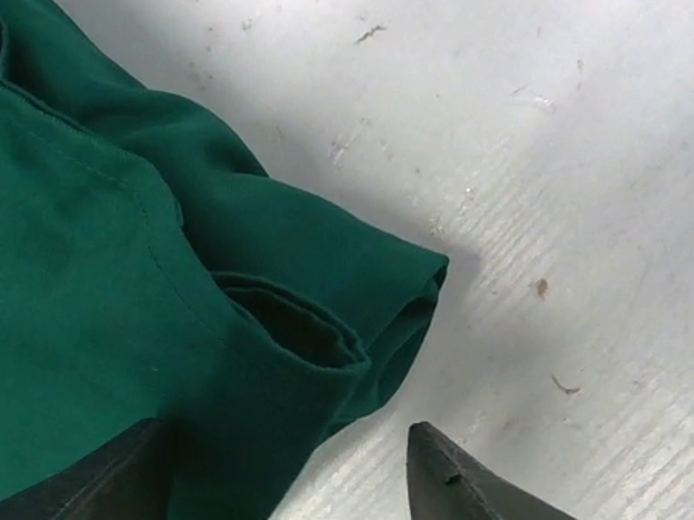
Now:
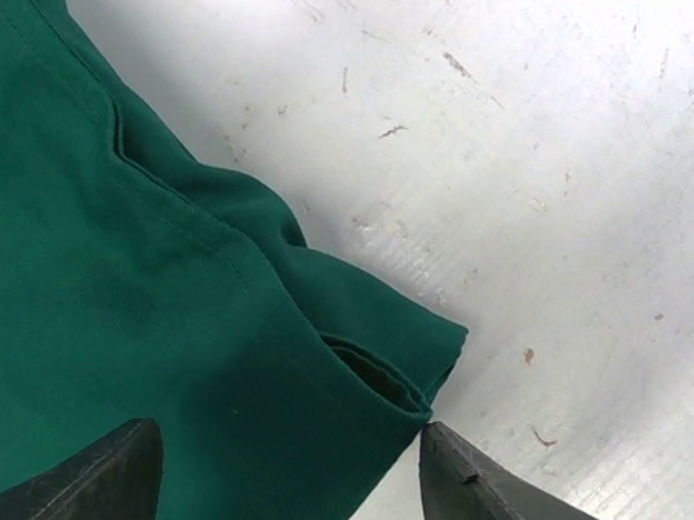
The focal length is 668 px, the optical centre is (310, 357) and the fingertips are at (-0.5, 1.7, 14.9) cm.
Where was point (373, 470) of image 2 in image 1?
[303, 433]
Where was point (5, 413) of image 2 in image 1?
out of view
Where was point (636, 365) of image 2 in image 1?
[676, 292]
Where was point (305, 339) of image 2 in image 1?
[196, 280]
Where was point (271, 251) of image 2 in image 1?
[180, 177]
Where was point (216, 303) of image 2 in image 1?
[116, 239]
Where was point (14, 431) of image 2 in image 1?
out of view
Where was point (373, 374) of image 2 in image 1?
[290, 317]
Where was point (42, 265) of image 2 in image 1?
out of view
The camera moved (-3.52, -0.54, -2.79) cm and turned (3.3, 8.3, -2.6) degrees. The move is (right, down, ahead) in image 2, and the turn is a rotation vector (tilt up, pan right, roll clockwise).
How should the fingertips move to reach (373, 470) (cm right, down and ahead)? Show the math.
Same point in image 1: (303, 433)
Lens distortion: small
Without the rotation = (303, 433) rotated by (-3.3, -8.3, 2.6) degrees = (201, 471)
Parallax in x = 201 - 373 = -172 px
Pixels from centre = 201 - 310 = -109 px
Depth = (focal length * move right - pixels from centre * move ahead) / parallax = (668 * (-3.52) - (-109) * (-2.79)) / (-172) = (-2351.36 - 304.11) / (-172) = -2655.47 / (-172) = 15.4 cm
Right of the camera = (x - centre x) * depth / focal length = (373 - 310) * 15.4 / 668 = 1.5 cm
Down from the camera = (y - centre y) * depth / focal length = (470 - 357) * 15.4 / 668 = 2.6 cm
From the fingertips = (right, down, depth) - fingertips = (1.5, 2.6, 15.4) - (-0.5, 1.7, 14.9) = (2.0, 0.9, 0.5) cm
Between the fingers? yes
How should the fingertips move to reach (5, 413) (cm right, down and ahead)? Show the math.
Same point in image 1: out of view, so can't triangulate
Depth by eye ≈ 19.0 cm
Right of the camera = (x - centre x) * depth / focal length = (5 - 310) * 19.0 / 668 = -8.7 cm
Down from the camera = (y - centre y) * depth / focal length = (413 - 357) * 19.0 / 668 = 1.6 cm
From the fingertips = (right, down, depth) - fingertips = (-8.7, 1.6, 19.0) - (-0.5, 1.7, 14.9) = (-8.2, -0.1, 4.1) cm
Between the fingers? no
